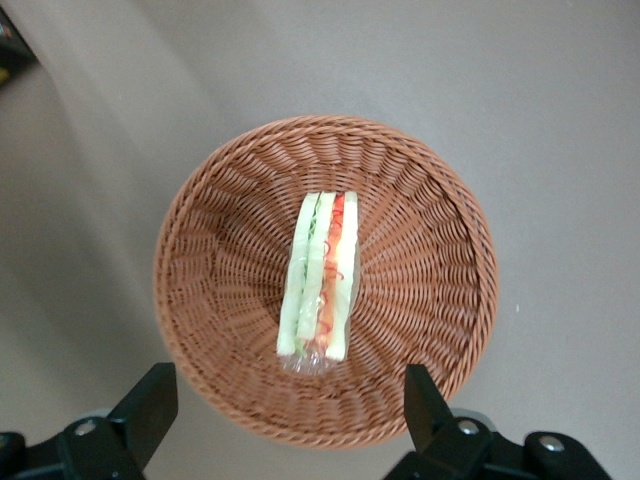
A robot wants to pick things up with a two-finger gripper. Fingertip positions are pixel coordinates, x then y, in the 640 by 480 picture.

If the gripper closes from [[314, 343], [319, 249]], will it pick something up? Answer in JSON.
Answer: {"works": false, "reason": "finger_hits_object"}

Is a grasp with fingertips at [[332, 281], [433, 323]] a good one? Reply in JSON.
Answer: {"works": false, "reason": "slips"}

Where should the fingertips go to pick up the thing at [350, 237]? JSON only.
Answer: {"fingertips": [[265, 296], [371, 297]]}

